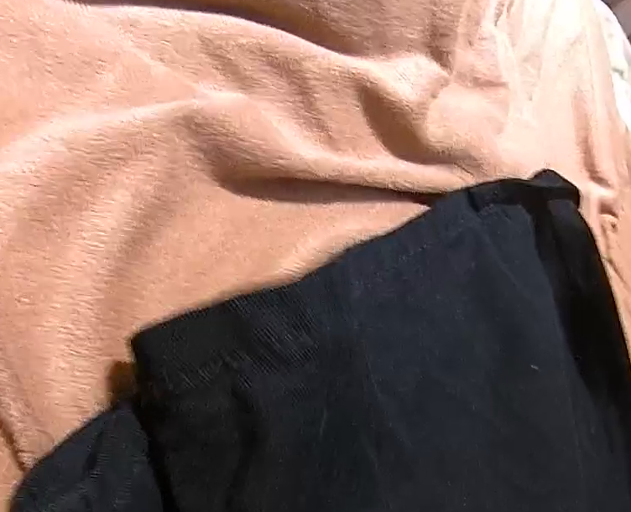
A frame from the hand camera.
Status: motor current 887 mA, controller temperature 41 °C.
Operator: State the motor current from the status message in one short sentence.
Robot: The motor current is 887 mA.
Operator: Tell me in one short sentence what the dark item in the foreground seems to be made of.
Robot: It seems to be made of woven or knitted fabric.
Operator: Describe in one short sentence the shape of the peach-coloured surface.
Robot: It is spread out unevenly, with soft, wavy folds and wrinkles.
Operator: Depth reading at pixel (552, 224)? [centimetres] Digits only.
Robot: 22.9
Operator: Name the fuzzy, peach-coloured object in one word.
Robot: Blanket
